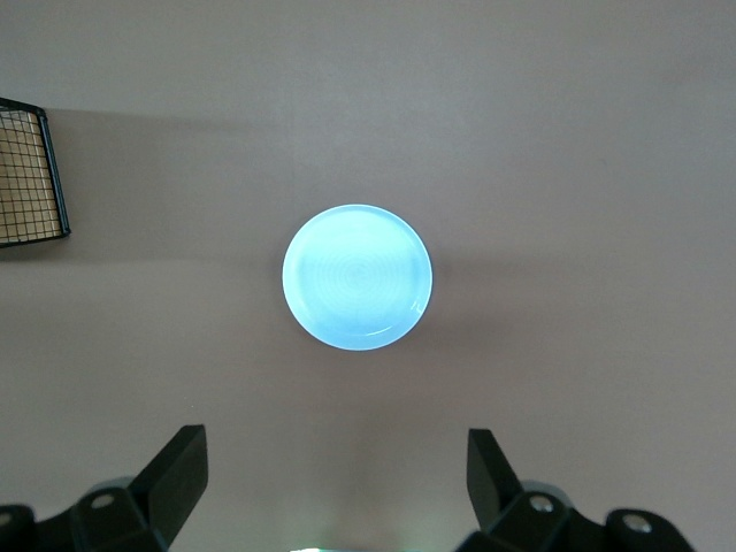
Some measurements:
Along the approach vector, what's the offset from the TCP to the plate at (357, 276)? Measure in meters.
About 0.410 meters.
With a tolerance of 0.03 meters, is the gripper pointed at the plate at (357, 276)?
Yes.
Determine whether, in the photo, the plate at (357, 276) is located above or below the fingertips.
Above.
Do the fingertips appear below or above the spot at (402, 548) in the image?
Above.
